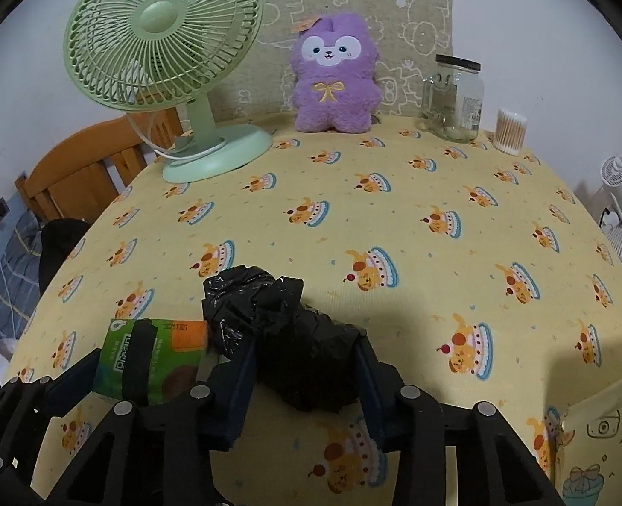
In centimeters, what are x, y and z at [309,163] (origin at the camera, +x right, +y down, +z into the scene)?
(-0.1, -10.4, 29.3)

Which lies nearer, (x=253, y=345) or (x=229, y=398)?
(x=229, y=398)

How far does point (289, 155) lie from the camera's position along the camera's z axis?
12.48 inches

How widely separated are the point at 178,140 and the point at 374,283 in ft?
1.190

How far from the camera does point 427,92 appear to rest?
0.330 metres

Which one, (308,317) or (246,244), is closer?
(308,317)

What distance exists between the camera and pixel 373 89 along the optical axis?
331 millimetres

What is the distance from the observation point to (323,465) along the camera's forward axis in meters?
0.089

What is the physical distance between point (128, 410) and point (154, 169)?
41.0cm

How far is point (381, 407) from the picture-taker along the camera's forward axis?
69 millimetres

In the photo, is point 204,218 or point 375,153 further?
point 375,153

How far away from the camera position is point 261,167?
30.1 centimetres

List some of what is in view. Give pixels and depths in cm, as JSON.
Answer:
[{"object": "purple plush toy", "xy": [335, 77], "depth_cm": 31.4}, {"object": "crumpled black plastic bag", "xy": [307, 355], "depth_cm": 10.4}, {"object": "tissue pack", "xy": [149, 359], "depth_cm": 10.7}]

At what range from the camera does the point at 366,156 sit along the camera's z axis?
0.299 meters

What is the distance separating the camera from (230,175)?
11.73 inches

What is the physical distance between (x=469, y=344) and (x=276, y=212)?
0.593ft

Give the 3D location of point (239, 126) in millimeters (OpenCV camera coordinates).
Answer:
(-114, -207, 381)

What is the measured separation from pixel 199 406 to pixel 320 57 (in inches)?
16.46
